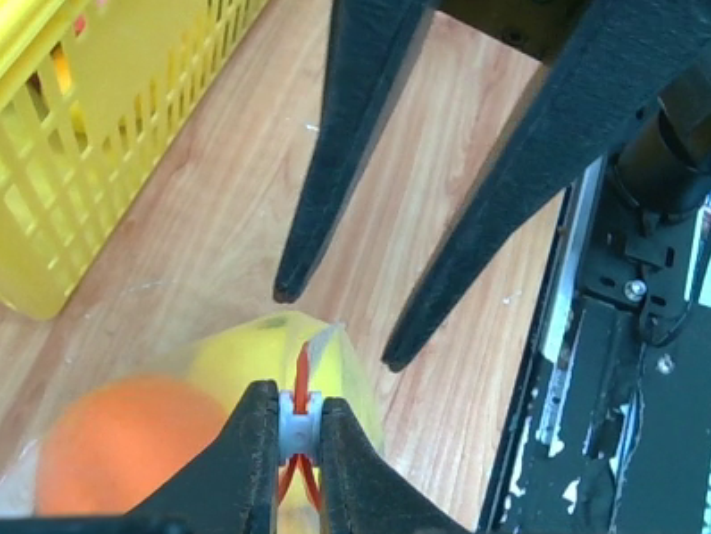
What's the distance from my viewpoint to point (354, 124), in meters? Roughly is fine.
Approx. 0.12 meters.
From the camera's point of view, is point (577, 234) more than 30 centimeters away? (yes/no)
Yes.
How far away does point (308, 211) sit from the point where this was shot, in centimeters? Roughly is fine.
Approx. 13 centimeters.
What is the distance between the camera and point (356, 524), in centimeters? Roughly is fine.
Approx. 8 centimeters.
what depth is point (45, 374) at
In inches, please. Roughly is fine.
Approx. 15 inches.
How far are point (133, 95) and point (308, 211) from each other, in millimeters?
Approx. 249 millimeters.
